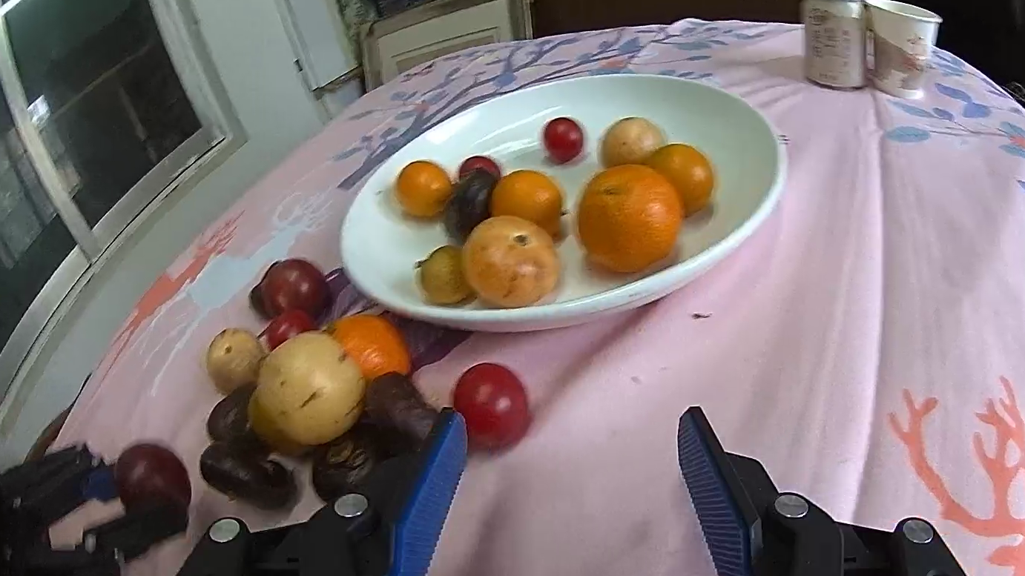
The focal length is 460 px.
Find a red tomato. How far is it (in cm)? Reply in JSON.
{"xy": [490, 402], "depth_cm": 15.2}
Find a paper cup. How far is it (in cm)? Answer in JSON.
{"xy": [900, 44], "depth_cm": 27.0}
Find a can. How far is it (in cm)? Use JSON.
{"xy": [835, 36], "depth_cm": 30.2}
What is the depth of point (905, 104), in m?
0.290
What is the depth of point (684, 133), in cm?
28.2
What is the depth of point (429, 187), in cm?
26.1
